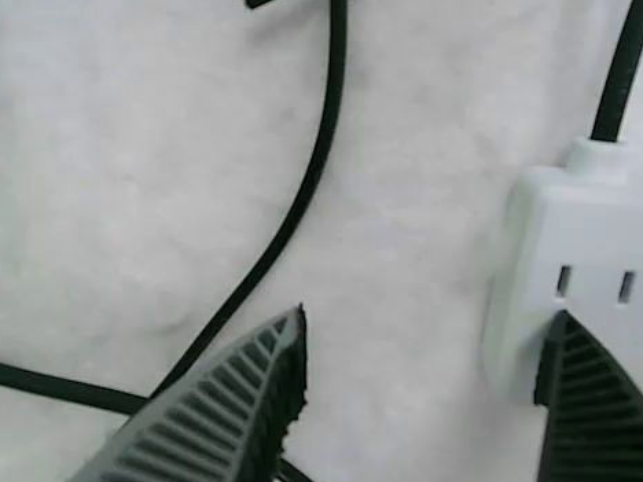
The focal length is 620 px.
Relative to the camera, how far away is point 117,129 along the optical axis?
0.13 metres

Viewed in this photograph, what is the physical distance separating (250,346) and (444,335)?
0.167ft

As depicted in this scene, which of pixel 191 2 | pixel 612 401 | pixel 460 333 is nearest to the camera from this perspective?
pixel 612 401

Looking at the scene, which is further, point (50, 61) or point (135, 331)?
point (135, 331)

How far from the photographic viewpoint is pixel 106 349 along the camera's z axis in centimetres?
14.9

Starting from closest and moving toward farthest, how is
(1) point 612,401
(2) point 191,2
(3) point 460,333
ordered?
1. (1) point 612,401
2. (2) point 191,2
3. (3) point 460,333

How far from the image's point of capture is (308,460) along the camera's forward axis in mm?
157

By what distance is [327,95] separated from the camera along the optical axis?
0.398 ft

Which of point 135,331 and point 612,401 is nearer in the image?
point 612,401

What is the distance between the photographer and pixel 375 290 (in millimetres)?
139

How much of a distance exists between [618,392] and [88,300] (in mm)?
111

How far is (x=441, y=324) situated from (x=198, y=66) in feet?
0.25

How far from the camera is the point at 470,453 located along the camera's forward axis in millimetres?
153

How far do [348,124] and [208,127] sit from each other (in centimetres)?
2.9

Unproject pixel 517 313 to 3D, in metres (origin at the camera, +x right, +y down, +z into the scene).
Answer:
(0.043, 0.016, 0.137)

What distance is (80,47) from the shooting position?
0.12m

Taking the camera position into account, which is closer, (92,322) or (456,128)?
(456,128)

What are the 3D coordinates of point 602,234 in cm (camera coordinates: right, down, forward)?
(5.9, -0.1, 13.0)

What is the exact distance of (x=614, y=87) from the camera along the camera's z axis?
0.12 m

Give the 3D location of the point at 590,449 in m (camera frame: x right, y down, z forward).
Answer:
(0.038, 0.029, 0.088)

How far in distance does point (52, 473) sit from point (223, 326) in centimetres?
6.3

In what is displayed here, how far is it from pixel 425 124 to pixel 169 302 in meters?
0.07

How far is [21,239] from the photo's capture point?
14.0cm
